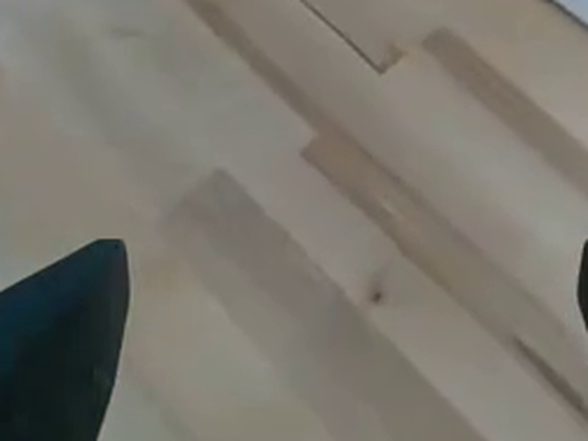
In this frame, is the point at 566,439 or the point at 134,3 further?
the point at 134,3

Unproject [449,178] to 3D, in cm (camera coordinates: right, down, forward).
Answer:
(7.2, -2.0, 34.6)

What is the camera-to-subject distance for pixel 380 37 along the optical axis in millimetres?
366

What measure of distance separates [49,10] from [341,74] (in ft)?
0.50

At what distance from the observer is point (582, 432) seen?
31.6 cm

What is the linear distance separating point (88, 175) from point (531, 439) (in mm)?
227

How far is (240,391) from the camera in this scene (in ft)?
1.06

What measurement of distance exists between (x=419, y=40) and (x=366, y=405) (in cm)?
17.6

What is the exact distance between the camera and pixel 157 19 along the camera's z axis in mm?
372

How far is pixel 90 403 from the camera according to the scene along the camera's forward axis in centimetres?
9.5

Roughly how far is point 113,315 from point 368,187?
25.4 cm

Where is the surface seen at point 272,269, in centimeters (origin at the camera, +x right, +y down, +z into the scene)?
(-1.0, 2.1, 33.7)

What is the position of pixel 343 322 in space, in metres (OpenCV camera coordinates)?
(0.022, 0.044, 0.330)

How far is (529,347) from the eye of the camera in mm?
325

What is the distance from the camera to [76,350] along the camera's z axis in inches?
3.45

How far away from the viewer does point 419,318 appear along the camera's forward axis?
0.33m

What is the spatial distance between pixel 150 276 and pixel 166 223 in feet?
0.08

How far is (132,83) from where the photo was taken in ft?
1.19

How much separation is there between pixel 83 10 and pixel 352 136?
5.99 inches
